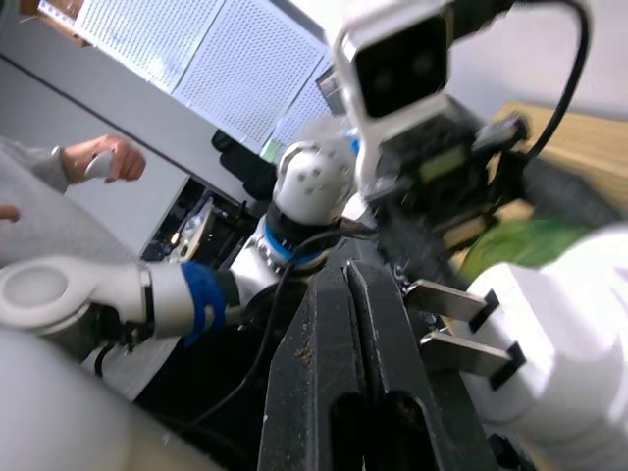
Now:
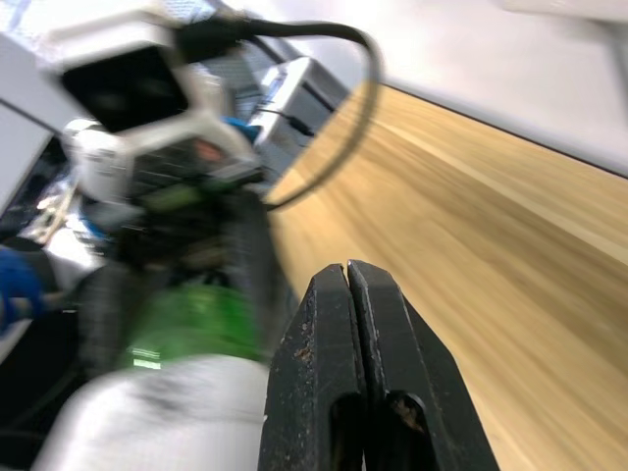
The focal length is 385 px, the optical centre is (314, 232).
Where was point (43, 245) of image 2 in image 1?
[220, 265]
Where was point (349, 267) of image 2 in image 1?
on the gripper
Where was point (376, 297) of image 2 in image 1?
on the gripper
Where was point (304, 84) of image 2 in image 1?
hidden
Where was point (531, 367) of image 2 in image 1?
out of view
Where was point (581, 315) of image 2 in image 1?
out of view
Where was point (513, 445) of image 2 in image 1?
out of view
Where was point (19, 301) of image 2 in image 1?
[207, 312]
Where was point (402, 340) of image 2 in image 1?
on the gripper
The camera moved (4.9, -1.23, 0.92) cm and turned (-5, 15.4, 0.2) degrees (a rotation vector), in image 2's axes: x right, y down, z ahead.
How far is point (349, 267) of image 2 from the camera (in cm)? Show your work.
Same point in image 1: it moves with the camera, so can't triangulate
Estimated depth ≈ 9.0 cm
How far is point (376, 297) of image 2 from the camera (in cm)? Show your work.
Same point in image 1: it moves with the camera, so can't triangulate
Estimated depth ≈ 7.5 cm
